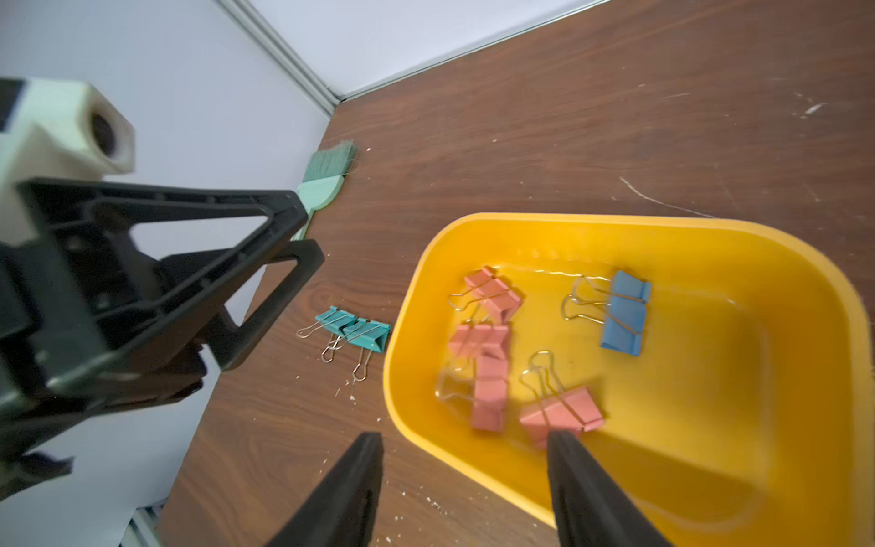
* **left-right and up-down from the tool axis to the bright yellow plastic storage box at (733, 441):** 16 cm right, 7 cm down
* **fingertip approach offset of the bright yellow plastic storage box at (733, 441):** 6 cm
